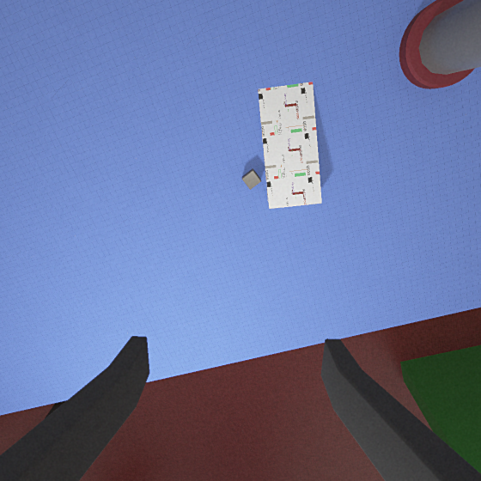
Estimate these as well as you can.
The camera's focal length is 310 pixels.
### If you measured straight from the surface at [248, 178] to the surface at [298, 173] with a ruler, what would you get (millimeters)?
65

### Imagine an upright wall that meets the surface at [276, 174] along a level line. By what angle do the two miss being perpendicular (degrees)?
15

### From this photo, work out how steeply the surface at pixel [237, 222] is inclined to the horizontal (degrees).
0

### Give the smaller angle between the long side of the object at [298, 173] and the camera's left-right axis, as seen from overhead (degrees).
83

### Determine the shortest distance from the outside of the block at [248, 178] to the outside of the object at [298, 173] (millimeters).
7

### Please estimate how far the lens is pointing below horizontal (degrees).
69

